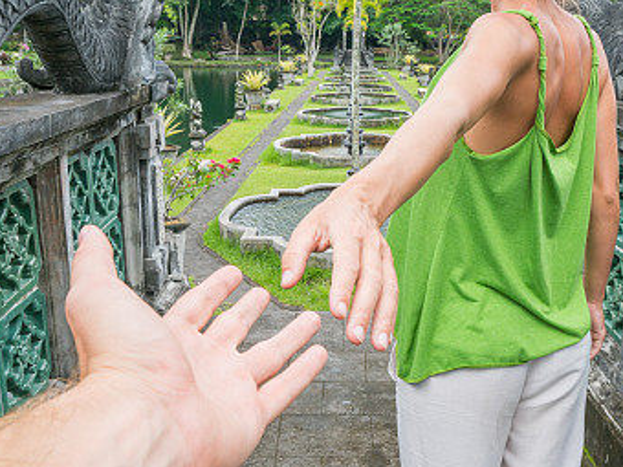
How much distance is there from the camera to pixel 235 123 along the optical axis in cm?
1760

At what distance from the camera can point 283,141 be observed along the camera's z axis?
13589mm

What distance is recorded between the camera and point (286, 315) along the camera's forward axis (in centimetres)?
508

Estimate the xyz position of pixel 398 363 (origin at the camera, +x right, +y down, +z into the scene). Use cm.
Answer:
(23, 33, 176)

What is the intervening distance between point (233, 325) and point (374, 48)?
146 ft

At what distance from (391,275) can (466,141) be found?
2.49ft

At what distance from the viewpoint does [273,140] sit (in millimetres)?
14844

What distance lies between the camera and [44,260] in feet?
10.5

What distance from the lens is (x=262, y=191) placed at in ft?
34.0

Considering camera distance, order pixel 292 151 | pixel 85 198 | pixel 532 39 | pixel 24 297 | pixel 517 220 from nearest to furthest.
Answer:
pixel 532 39
pixel 517 220
pixel 24 297
pixel 85 198
pixel 292 151

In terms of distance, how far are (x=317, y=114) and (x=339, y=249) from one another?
57.3 feet

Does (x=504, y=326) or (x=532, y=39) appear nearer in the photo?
(x=532, y=39)

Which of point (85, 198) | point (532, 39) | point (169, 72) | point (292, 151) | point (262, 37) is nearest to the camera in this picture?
point (532, 39)

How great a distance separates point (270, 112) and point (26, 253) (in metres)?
16.8

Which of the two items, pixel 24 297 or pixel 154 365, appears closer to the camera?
pixel 154 365

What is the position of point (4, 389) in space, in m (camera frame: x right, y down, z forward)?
(-1.24, 0.62, 2.88)

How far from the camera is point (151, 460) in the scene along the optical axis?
2.94ft

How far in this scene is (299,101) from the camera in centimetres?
2185

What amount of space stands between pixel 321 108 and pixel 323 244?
60.9 ft

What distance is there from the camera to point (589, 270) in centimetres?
205

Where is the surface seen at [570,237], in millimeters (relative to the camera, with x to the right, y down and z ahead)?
(664, 6, 1655)

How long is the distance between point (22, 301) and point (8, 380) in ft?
1.06
